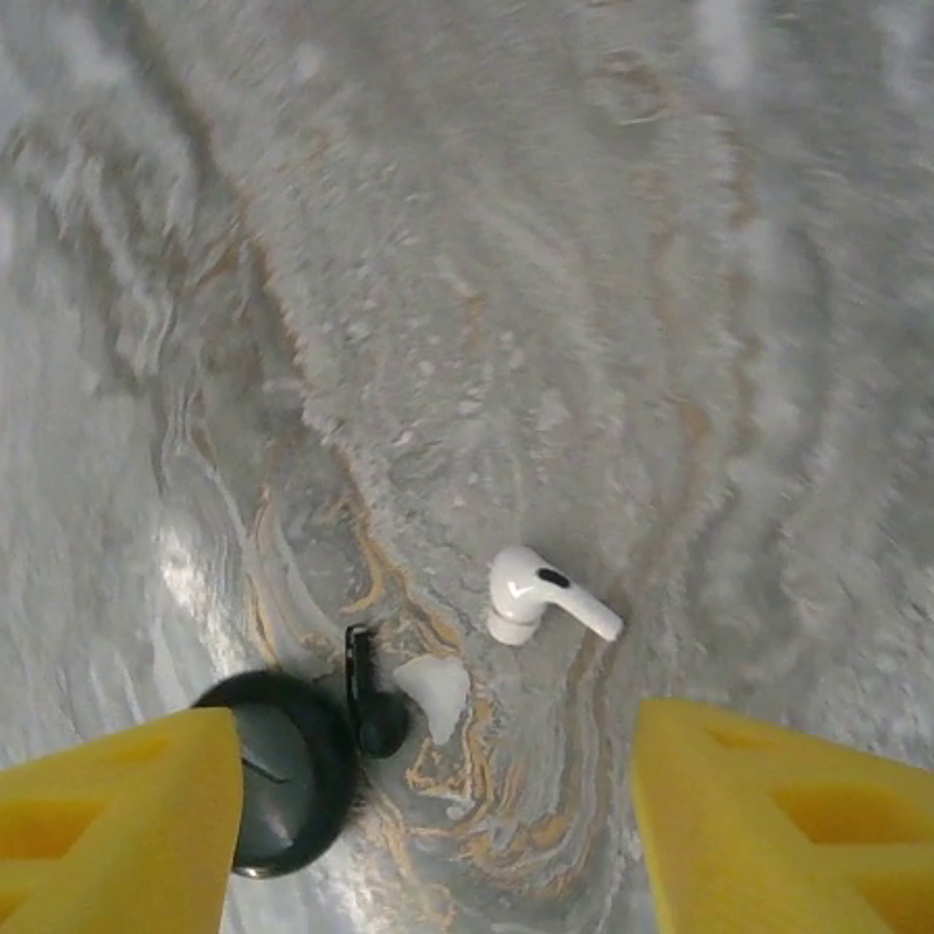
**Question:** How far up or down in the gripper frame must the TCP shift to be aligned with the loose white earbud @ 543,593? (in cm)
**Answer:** Down 3.9 cm.

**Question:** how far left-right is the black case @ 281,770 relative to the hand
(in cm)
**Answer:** Left 3.6 cm.

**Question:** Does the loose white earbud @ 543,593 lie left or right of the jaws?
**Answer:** Right.

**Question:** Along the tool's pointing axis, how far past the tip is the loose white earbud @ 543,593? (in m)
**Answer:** 0.081 m.

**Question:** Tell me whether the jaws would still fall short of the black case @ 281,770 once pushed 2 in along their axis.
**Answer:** Yes.

